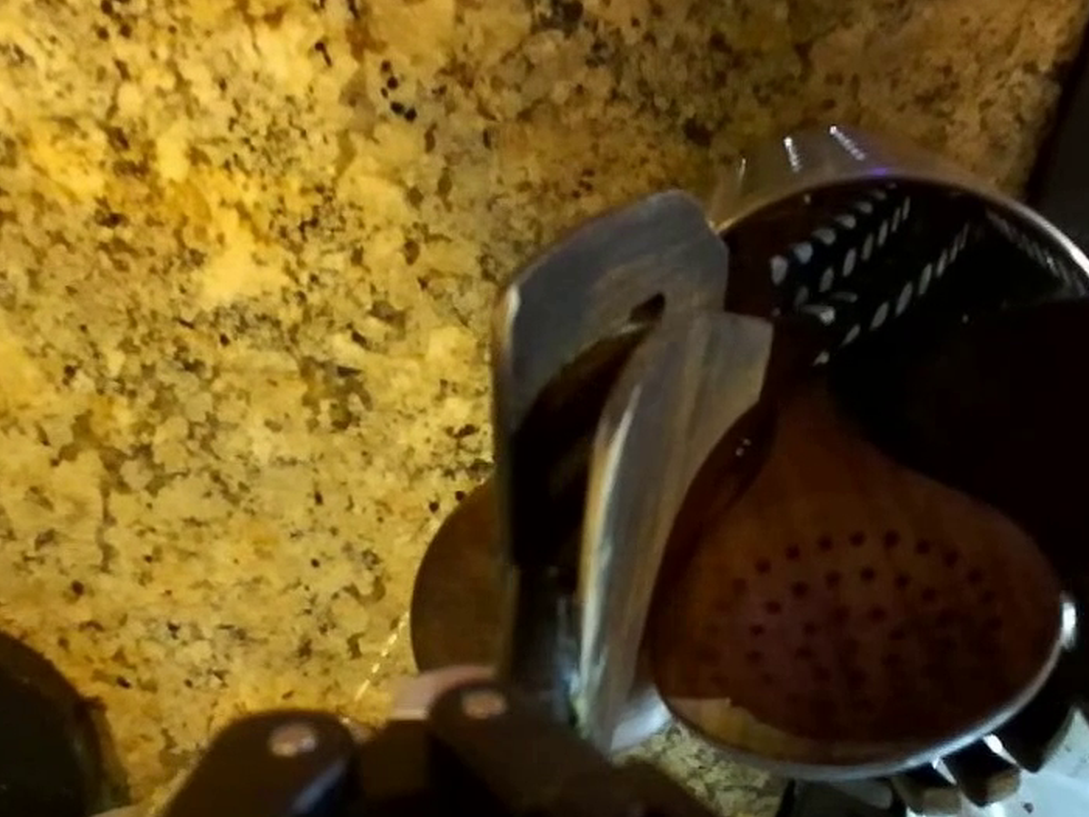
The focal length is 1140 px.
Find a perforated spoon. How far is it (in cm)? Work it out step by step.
Location: (862, 622)
Edge pixels: (713, 524), (985, 721)
Size in pixels = √((985 − 713)² + (721 − 524)²) = 336 px
True size ≈ 7.3 cm
Distance = focal length × true size ÷ size in pixels = 1140 × 7.3 ÷ 336 = 24.8 cm
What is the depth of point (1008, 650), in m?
0.216
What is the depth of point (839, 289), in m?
0.280
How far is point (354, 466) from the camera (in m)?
0.491
